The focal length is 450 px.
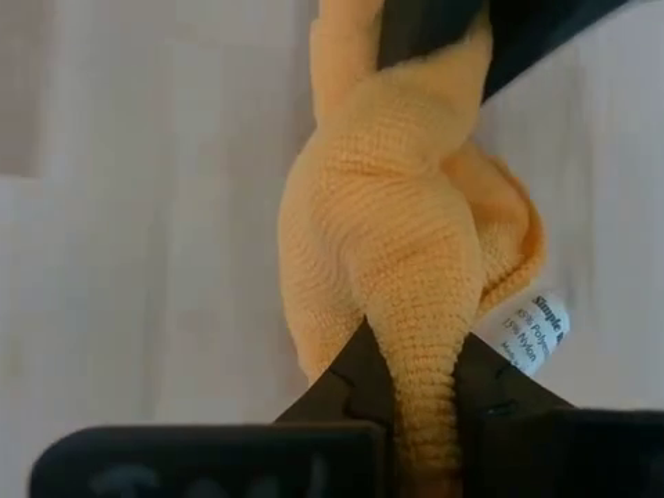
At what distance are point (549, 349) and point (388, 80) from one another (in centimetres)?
13.9

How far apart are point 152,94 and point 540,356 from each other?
184 mm

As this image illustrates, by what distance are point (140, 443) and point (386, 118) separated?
0.08 m

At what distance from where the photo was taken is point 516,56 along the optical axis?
0.337 ft

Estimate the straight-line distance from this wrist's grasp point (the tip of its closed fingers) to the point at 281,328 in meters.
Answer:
0.07

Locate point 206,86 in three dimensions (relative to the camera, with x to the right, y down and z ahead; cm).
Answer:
(-4.8, -6.3, 17.5)

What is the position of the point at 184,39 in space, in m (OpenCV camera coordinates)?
(-0.057, -0.081, 0.176)

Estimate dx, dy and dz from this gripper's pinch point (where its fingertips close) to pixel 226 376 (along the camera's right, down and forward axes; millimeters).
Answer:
(-54, 28, 58)

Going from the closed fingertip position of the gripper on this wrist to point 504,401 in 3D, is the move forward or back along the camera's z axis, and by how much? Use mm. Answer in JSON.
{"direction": "back", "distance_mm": 47}

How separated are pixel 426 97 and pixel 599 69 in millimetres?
154

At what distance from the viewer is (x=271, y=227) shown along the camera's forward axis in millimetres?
174

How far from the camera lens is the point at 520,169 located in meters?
0.19

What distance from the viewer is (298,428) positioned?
35mm

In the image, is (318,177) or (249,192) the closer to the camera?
(318,177)

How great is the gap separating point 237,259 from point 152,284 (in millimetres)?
31

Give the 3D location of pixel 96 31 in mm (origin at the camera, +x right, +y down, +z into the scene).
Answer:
(-88, -82, 171)

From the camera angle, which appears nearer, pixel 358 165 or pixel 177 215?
pixel 358 165

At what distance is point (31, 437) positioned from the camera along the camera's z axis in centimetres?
15.6

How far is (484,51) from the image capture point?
0.10 metres

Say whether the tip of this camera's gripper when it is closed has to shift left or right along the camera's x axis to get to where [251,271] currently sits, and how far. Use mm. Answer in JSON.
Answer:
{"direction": "left", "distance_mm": 46}

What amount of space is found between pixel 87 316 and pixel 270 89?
0.11m

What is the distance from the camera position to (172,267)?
167 millimetres

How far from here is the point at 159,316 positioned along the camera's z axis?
165mm

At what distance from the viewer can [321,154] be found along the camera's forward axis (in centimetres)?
9.9

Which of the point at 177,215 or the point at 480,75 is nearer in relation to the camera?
the point at 480,75
